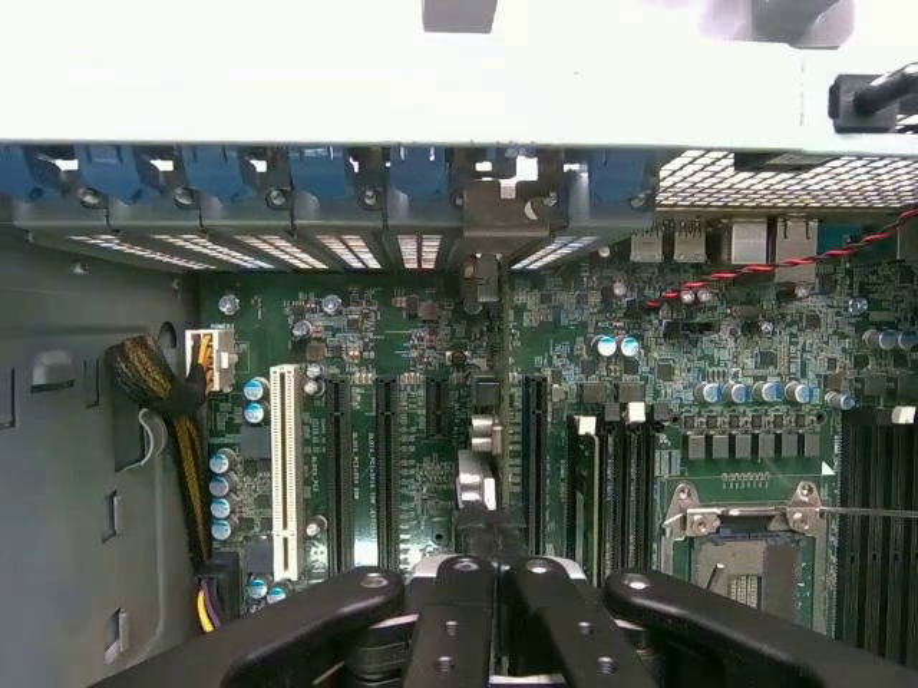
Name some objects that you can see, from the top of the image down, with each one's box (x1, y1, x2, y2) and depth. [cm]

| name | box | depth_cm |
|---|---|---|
| green computer motherboard | [201, 252, 915, 632] | 24.6 |
| black cable bundle | [106, 334, 211, 568] | 16.4 |
| blue silver capacitor | [615, 335, 640, 358] | 23.6 |
| white expansion slot | [270, 364, 304, 580] | 22.1 |
| black memory slot | [521, 376, 548, 555] | 23.5 |
| black memory slot | [426, 376, 449, 439] | 23.4 |
| black memory slot | [374, 377, 400, 570] | 23.8 |
| black memory slot | [326, 377, 354, 575] | 23.6 |
| blue silver capacitor | [242, 377, 270, 401] | 22.6 |
| blue silver capacitor | [753, 381, 783, 403] | 23.9 |
| blue silver capacitor | [242, 401, 268, 426] | 22.7 |
| black memory slot | [836, 410, 918, 666] | 25.1 |
| blue silver capacitor | [208, 449, 238, 474] | 22.7 |
| blue silver capacitor | [208, 472, 238, 497] | 22.7 |
| blue silver capacitor | [209, 493, 240, 519] | 22.7 |
| blue silver capacitor | [211, 516, 238, 542] | 22.7 |
| blue silver capacitor | [247, 576, 270, 601] | 23.2 |
| blue silver capacitor | [265, 582, 290, 605] | 23.2 |

